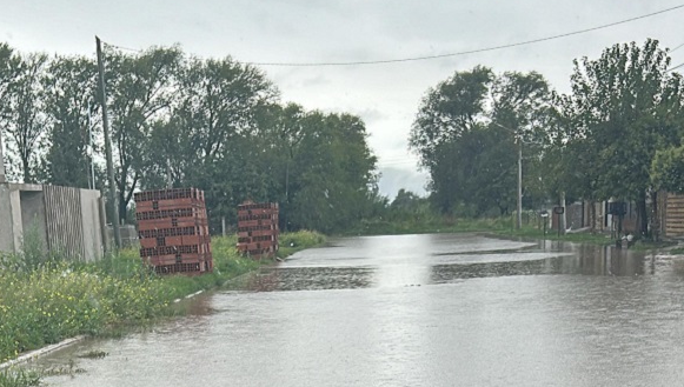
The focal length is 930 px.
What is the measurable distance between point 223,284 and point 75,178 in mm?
53290

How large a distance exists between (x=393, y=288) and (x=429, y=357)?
368 inches

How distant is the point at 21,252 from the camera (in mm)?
20708

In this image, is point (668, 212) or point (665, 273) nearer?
point (665, 273)

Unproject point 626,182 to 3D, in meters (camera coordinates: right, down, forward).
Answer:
(11.14, -0.41, 36.43)

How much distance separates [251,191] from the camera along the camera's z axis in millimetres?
78150

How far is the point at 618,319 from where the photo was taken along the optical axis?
41.5 ft

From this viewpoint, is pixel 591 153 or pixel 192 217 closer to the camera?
pixel 192 217

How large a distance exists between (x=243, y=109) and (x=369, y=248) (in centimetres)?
3467

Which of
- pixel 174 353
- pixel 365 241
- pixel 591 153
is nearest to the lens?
pixel 174 353

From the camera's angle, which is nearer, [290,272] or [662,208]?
[290,272]

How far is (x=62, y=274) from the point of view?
626 inches

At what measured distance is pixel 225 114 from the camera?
78.0 meters

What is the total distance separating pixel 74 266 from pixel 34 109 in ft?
176

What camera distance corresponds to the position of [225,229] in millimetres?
79965

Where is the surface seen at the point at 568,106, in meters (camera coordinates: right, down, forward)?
(9.61, -3.71, 39.66)

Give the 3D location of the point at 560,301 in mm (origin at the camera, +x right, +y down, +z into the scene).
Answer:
(3596, 1779, 15307)

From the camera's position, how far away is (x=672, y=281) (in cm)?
1846

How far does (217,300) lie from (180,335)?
5626 millimetres

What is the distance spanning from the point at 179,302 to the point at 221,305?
1044 mm

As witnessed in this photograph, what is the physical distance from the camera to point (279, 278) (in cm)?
2478

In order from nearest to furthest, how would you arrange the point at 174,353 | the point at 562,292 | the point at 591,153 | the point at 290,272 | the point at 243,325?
the point at 174,353 → the point at 243,325 → the point at 562,292 → the point at 290,272 → the point at 591,153

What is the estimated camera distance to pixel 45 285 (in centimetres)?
1450
